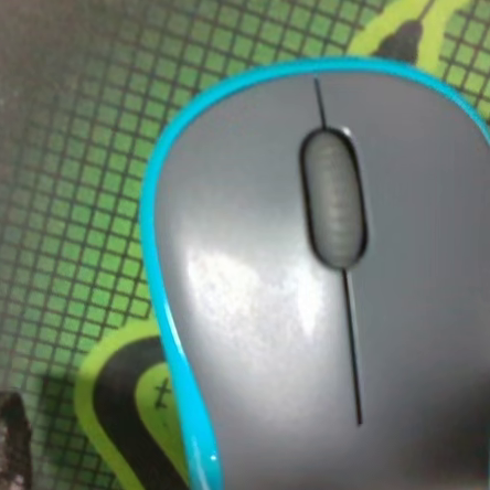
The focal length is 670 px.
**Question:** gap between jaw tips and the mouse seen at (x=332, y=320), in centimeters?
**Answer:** approx. 3.3 cm

